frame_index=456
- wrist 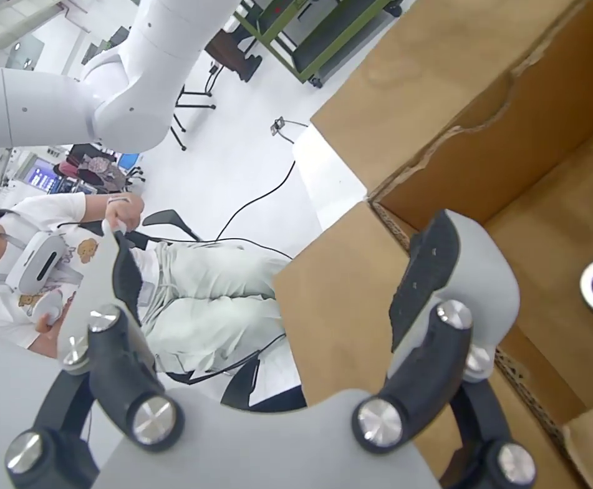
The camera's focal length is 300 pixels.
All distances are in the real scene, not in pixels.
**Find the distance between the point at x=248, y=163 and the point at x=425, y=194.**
184.9 centimeters

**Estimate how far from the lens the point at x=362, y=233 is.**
24.7 centimeters

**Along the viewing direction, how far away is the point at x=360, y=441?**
5.8 centimeters

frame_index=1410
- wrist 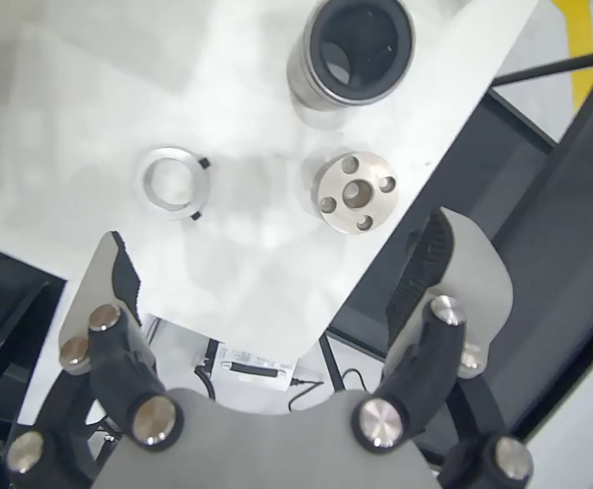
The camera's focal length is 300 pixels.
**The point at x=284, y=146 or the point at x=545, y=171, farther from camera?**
the point at x=545, y=171

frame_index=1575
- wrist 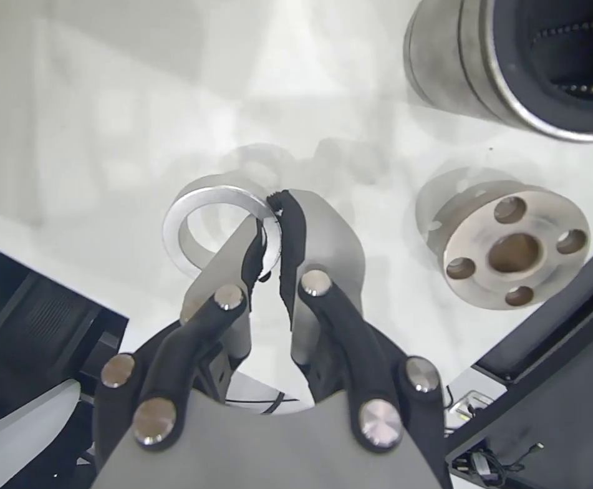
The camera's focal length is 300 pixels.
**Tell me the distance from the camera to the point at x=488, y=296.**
13.4 centimeters

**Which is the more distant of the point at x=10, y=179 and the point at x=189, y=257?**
the point at x=10, y=179

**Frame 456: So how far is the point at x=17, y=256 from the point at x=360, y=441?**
91.9 centimeters

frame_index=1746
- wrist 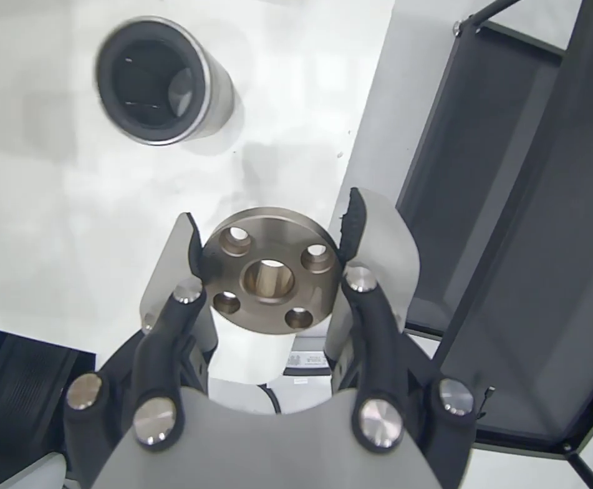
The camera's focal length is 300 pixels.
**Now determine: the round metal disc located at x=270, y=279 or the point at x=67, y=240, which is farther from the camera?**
the point at x=67, y=240

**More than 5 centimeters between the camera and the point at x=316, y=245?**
yes

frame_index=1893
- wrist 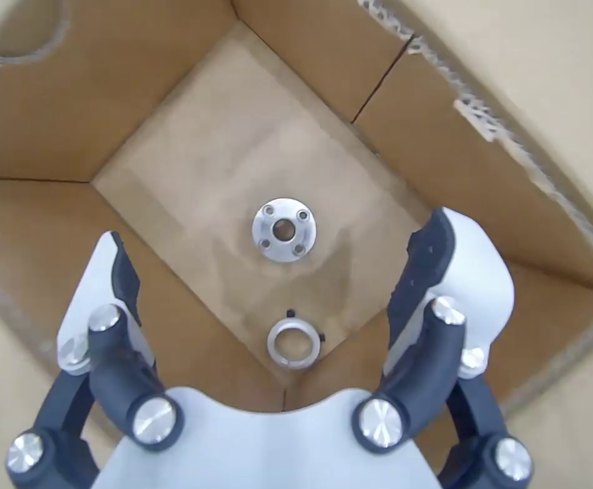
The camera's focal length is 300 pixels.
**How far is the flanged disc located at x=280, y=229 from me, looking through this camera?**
27.0 centimeters

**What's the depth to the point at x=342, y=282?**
28.5 centimeters

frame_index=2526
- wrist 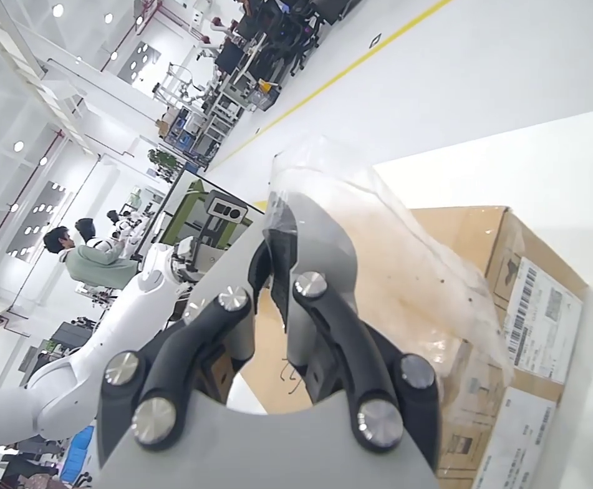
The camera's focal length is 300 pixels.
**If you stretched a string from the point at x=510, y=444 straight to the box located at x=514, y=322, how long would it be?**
9.1 centimeters

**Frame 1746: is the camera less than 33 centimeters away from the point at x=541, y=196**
no

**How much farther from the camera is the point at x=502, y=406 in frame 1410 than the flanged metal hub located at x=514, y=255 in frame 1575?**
50.9 centimeters

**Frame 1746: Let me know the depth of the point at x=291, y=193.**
20.4 centimeters

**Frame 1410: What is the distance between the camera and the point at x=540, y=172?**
47.8 centimeters

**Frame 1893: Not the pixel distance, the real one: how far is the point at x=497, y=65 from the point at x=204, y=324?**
27.4 centimeters

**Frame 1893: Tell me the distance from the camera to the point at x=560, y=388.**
13.3 centimeters

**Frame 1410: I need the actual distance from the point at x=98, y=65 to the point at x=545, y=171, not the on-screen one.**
61.6 centimeters

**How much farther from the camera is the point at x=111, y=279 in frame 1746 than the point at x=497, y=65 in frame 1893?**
11.9 centimeters

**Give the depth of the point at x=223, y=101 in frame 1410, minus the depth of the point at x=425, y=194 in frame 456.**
-8.7 centimeters

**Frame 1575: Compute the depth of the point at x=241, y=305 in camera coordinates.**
8.5 centimeters

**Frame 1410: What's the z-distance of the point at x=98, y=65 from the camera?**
16.7 centimeters

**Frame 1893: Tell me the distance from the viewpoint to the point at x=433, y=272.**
8.5 centimeters

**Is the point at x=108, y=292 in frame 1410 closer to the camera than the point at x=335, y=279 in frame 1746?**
yes

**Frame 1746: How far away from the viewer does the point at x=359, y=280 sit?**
8.6 centimeters

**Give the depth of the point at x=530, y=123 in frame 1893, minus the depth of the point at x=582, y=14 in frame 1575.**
4.0 centimeters

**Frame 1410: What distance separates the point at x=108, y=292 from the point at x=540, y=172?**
61.9 centimeters

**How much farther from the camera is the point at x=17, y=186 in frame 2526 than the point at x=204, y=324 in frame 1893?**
498.9 centimeters

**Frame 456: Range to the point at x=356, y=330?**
21.7 centimeters

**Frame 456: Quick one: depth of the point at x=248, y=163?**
199.0 centimeters

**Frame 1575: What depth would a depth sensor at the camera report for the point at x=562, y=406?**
44.5 centimeters

